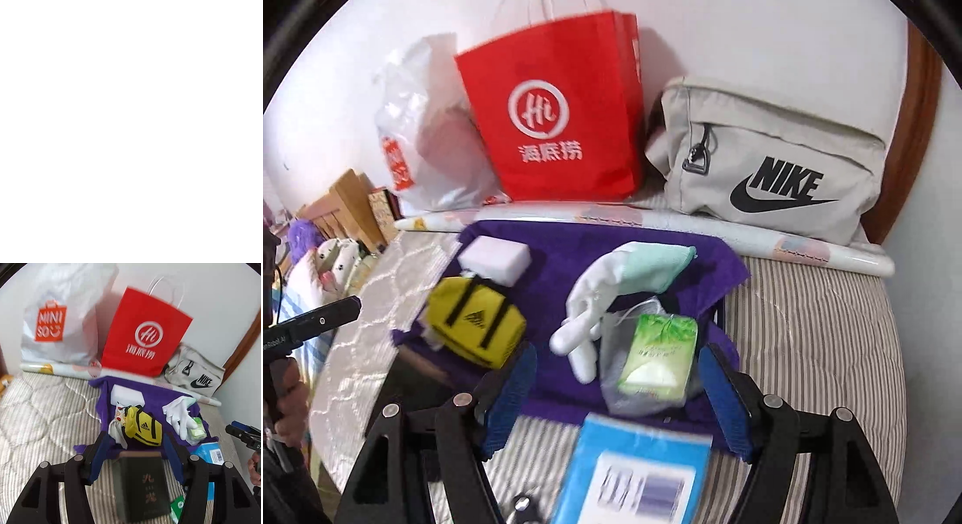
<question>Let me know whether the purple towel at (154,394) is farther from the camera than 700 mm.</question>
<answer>Nope.</answer>
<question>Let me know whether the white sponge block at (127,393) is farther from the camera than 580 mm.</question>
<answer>Nope.</answer>
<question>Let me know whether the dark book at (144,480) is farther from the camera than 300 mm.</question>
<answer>Nope.</answer>
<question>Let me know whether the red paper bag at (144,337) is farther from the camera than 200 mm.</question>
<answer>Yep.</answer>
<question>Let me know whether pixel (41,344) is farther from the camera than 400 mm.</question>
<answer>Nope.</answer>
